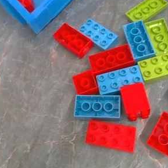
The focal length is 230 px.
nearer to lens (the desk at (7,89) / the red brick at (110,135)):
The red brick.
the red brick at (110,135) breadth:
3.1 centimeters.
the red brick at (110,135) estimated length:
6.4 centimeters.
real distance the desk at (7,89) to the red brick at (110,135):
19.7 centimeters.
